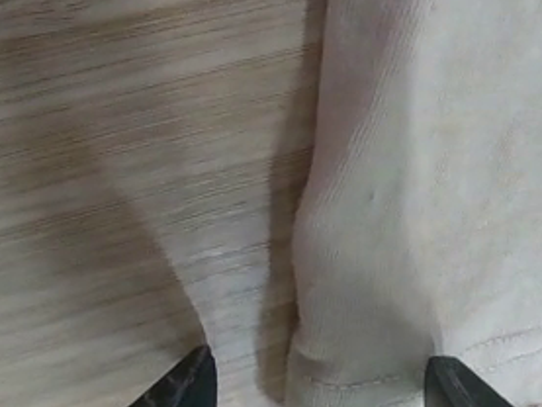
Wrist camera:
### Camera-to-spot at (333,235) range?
5.1 inches

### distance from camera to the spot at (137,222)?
5.1 inches

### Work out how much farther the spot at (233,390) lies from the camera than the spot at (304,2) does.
1.7 inches

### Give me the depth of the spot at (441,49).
4.7 inches

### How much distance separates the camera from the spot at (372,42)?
4.5 inches

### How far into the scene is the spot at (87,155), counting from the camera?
4.7 inches

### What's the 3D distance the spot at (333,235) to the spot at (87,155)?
1.6 inches

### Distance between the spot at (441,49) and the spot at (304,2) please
0.9 inches

